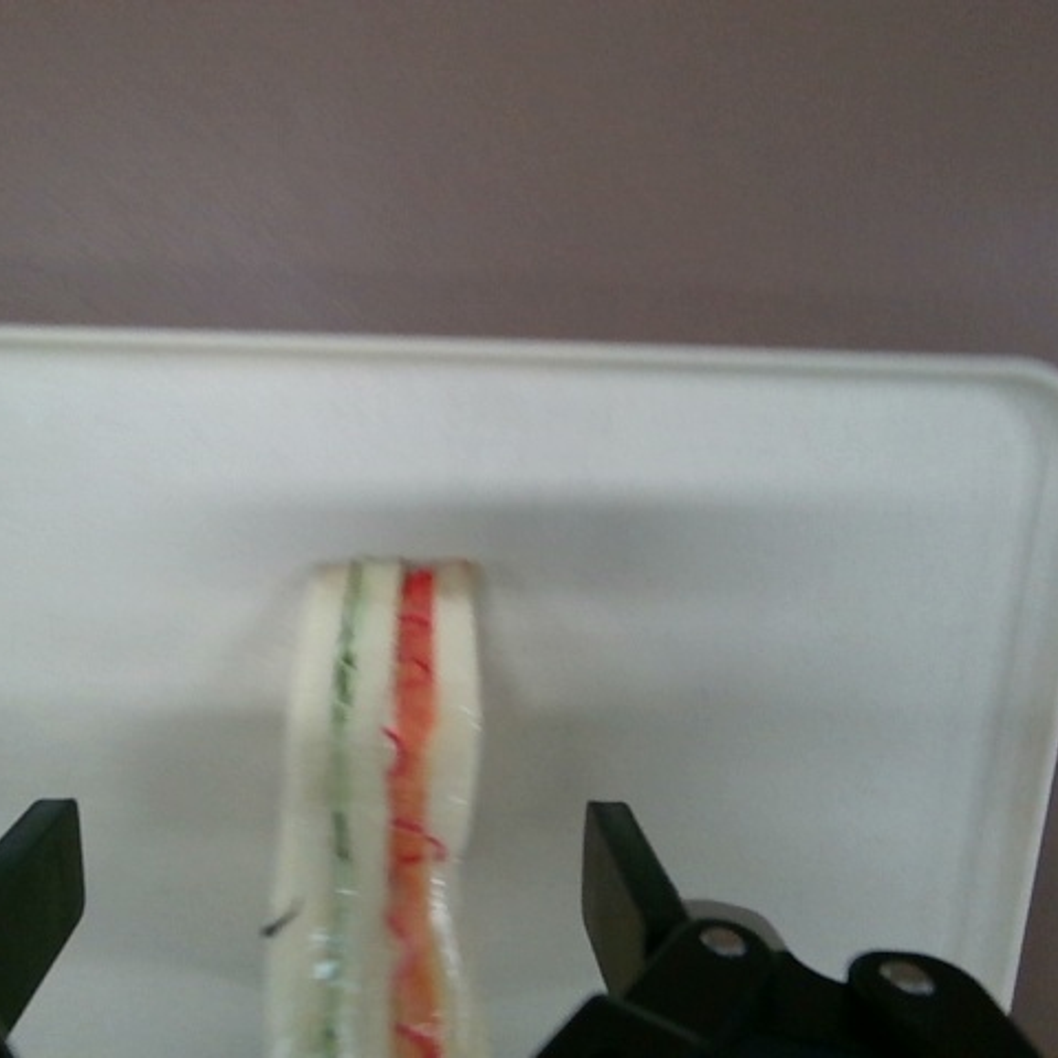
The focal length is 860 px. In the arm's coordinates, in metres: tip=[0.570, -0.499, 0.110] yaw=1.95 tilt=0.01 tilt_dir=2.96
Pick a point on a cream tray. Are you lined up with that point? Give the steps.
Cream tray: at (67, 576)
Going straight down, the gripper lands at: (353, 703)
Offset right in the picture ≈ -0.091 m
Offset up in the picture ≈ 0.026 m
Picture right, in the arm's axes = (cos(yaw), sin(yaw)) = (cos(1.95), sin(1.95)) = (-0.370, 0.929)
Picture up, in the arm's axes = (-sin(yaw), cos(yaw)) = (-0.929, -0.370)
Move = offset right × picture right + offset up × picture up = -0.091 × (-0.370, 0.929) + 0.026 × (-0.929, -0.370) = (0.010, -0.094) m
New position = tip + move = (0.570, -0.499) + (0.010, -0.094) = (0.580, -0.593) m
Distance to move = √(0.010² + (-0.094)²) = 0.095 m
Lined up (within 0.02 m)? 0.095 ≥ 0.02, so no
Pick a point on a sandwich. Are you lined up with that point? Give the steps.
Sandwich: at (386, 816)
Going straight down, the gripper lands at: (353, 703)
Offset right in the picture ≈ 0.008 m
Offset up in the picture ≈ -0.028 m
Picture right, in the arm's axes = (cos(yaw), sin(yaw)) = (cos(1.95), sin(1.95)) = (-0.370, 0.929)
Picture up, in the arm's axes = (-sin(yaw), cos(yaw)) = (-0.929, -0.370)
Move = offset right × picture right + offset up × picture up = 0.008 × (-0.370, 0.929) + (-0.028) × (-0.929, -0.370) = (0.023, 0.018) m
New position = tip + move = (0.570, -0.499) + (0.023, 0.018) = (0.593, -0.481) m
Distance to move = √(0.023² + 0.018²) = 0.029 m
Lined up (within 0.02 m)? 0.029 ≥ 0.02, so no
